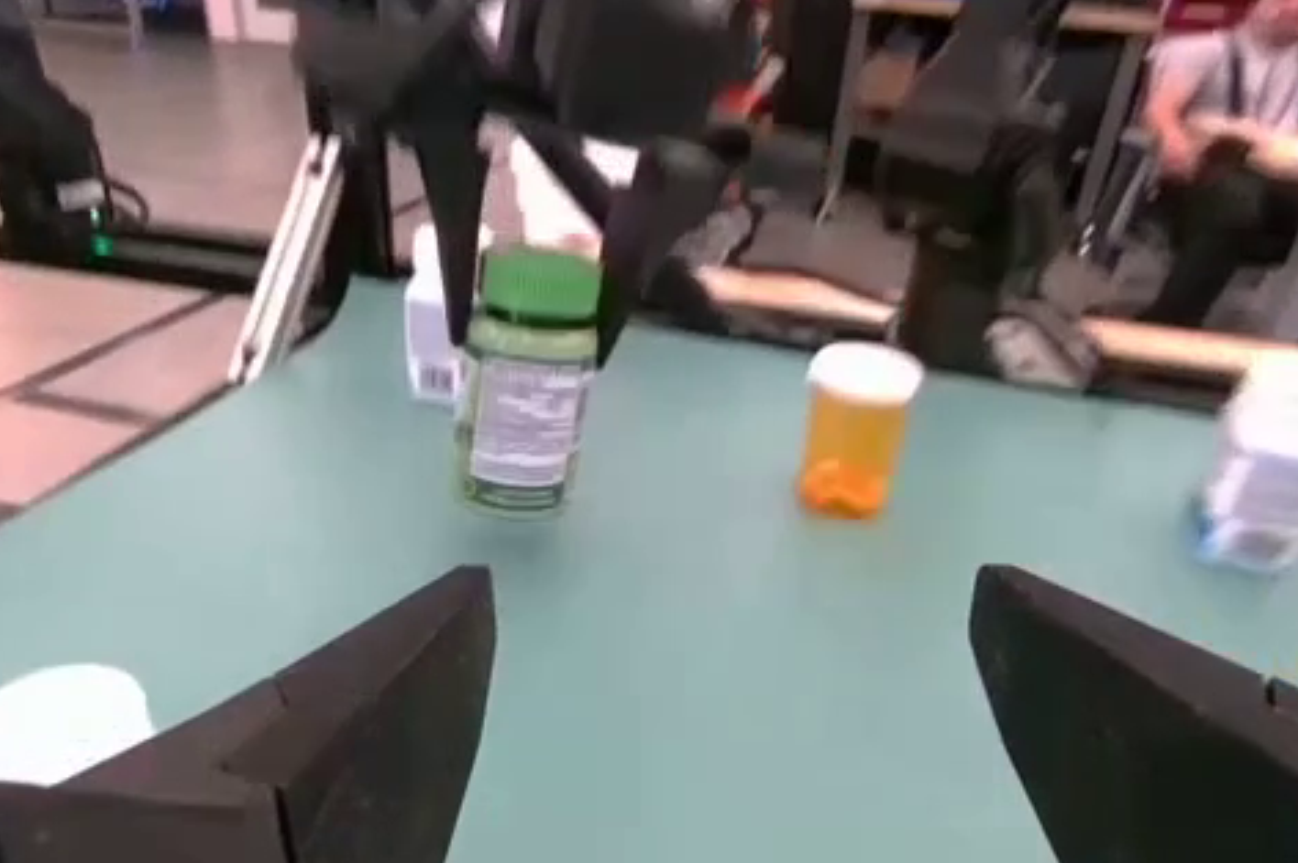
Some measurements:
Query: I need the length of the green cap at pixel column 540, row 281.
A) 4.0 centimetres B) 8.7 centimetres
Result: A)
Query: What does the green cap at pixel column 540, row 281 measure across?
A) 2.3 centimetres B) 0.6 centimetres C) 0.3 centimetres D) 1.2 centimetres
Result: A)
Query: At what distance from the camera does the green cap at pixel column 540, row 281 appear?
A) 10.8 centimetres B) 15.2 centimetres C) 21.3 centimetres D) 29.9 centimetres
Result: D)
